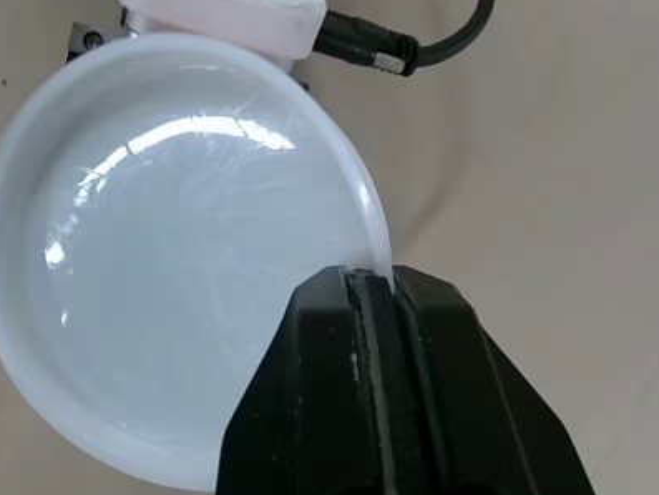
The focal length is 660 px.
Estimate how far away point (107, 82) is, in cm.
10.7
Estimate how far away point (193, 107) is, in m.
0.111
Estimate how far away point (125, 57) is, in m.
0.103
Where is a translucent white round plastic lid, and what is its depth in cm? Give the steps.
Location: (170, 186)
Endpoints: (32, 403), (293, 80)
Span in the image = √((293 − 32)² + (403 − 80)²) = 415 px
Physical span ≈ 7.0 cm
Distance = focal length × physical span ÷ span in the image = 660 × 7.0 ÷ 415 = 11.1 cm
